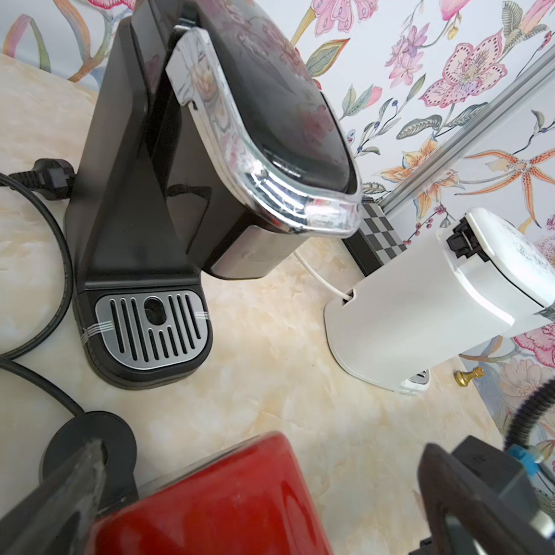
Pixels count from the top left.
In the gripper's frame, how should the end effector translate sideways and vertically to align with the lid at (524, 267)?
25.9 centimetres right, 4.5 centimetres down
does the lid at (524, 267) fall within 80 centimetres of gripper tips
yes
